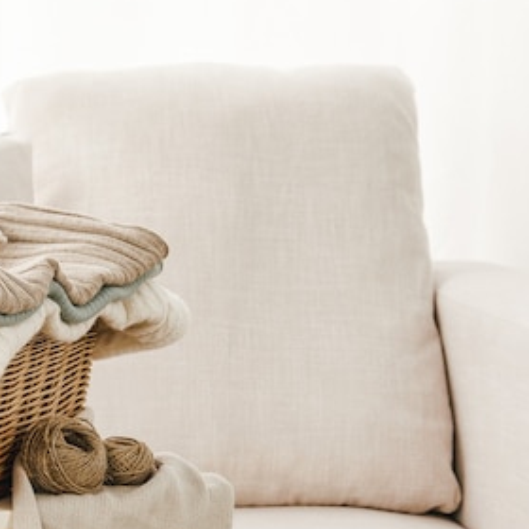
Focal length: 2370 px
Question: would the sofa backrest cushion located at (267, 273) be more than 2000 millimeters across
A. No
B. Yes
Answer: A

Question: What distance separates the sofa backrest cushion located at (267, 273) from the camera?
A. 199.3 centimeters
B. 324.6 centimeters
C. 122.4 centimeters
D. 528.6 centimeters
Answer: B

